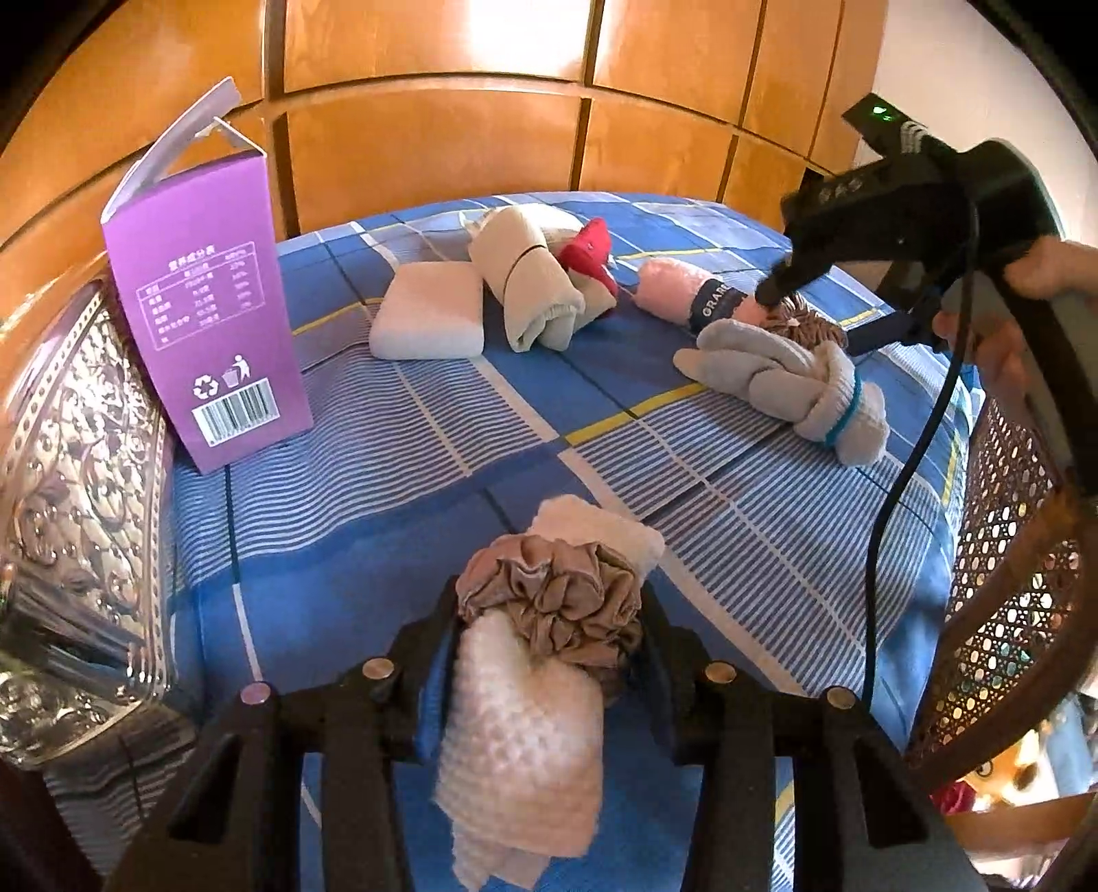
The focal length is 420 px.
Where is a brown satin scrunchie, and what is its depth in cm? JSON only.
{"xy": [556, 591], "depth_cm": 9.6}
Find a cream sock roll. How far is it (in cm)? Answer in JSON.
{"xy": [529, 275], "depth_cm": 19.4}
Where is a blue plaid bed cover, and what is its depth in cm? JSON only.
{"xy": [385, 481], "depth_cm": 14.7}
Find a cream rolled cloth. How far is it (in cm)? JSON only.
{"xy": [522, 742], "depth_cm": 7.7}
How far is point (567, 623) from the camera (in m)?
0.095
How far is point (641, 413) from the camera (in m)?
0.188
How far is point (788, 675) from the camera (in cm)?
11.2
